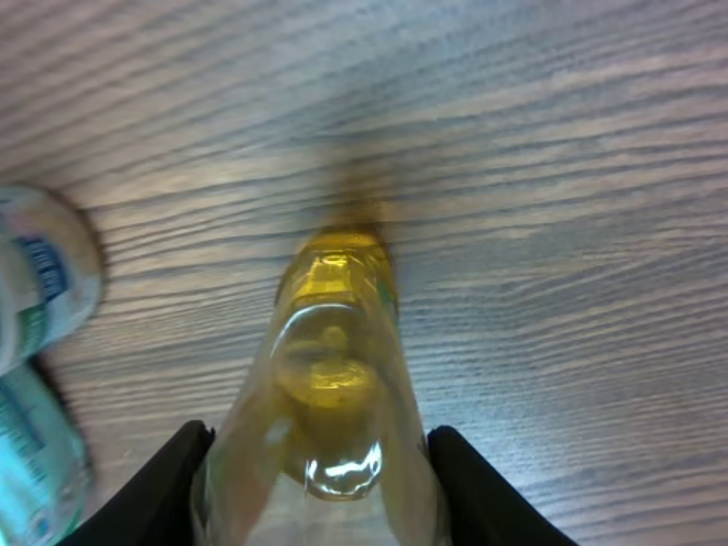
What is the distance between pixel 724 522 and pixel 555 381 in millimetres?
100

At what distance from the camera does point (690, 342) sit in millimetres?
199

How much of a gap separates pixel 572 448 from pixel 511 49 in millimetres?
163

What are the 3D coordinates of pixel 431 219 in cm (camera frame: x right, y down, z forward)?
(2.6, -2.1, 19.2)

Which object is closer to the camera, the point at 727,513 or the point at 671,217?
the point at 671,217

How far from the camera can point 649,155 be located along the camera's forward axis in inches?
7.11

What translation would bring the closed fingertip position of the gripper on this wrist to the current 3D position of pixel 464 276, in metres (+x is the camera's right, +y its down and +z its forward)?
(0.045, -0.033, 0.103)

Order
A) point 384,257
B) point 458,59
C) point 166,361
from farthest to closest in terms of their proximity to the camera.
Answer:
point 166,361 > point 384,257 > point 458,59

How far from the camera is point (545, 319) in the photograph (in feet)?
0.66

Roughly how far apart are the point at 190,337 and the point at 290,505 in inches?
5.76

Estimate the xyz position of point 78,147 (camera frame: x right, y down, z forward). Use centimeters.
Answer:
(-11.6, -5.1, 19.1)

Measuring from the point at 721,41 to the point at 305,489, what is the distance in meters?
0.19

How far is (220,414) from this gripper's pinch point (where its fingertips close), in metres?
0.14

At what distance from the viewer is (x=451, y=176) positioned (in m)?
0.19

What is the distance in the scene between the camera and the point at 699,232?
0.19 m

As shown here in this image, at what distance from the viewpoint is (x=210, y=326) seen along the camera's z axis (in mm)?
210

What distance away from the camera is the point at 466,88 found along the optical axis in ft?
0.58

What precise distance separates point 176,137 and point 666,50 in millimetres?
178

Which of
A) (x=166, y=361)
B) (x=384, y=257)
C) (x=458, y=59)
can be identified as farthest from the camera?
(x=166, y=361)

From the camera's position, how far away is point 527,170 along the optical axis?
18.4 cm

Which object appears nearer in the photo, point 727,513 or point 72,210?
point 72,210

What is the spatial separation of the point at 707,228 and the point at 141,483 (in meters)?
0.20

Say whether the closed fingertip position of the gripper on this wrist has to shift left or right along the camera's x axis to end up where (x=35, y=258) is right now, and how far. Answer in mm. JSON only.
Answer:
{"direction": "left", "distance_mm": 109}

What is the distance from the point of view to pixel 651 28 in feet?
0.55

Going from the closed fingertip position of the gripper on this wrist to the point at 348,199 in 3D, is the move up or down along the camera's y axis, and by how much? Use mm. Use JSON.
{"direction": "up", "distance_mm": 63}

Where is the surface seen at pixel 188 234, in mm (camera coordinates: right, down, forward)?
(-72, -16, 199)

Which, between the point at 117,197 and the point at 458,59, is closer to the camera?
the point at 458,59
